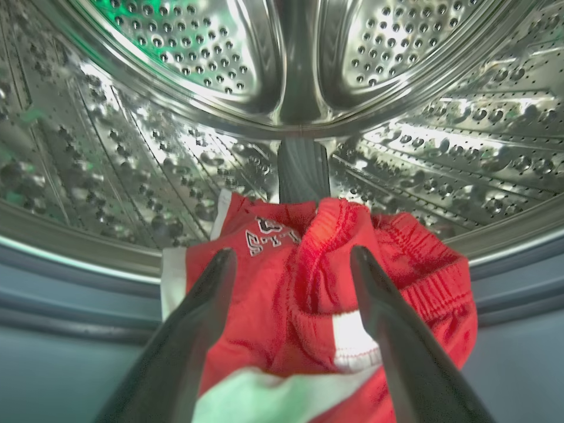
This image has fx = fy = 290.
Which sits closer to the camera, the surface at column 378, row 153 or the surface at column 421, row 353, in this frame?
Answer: surface at column 421, row 353
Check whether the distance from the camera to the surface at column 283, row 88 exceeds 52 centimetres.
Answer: no
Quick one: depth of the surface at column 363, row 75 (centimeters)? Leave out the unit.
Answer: 32.4
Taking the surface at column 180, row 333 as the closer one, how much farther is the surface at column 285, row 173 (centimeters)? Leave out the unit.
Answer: 24.1
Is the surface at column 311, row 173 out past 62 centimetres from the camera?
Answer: no
